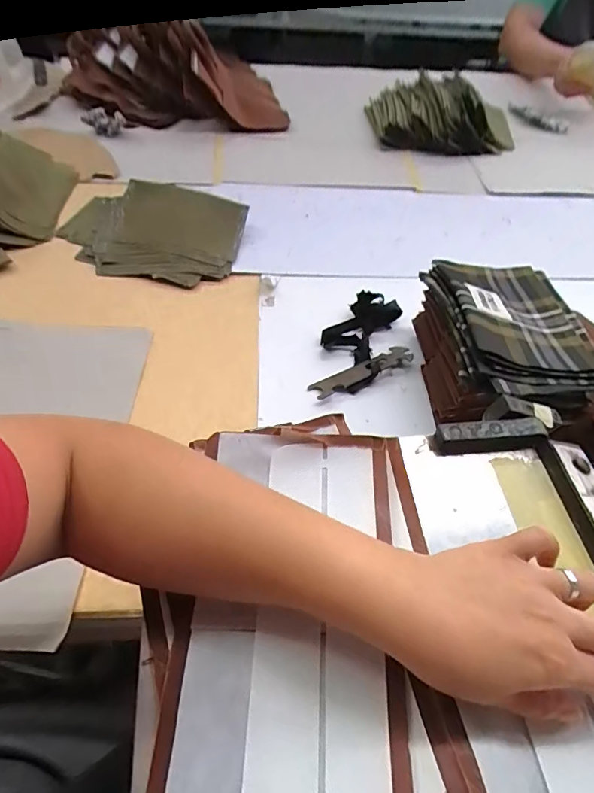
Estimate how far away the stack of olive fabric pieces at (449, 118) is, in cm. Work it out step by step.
Endpoints: (364, 111), (506, 118)
Real size ≈ 26.0 cm
Size in pixels = √((506 - 364)² + (118 - 111)²) = 142 px
Focal length ≈ 450 px
Depth = focal length · real size / size in pixels = 450 · 26.0 / 142 = 82.4 cm
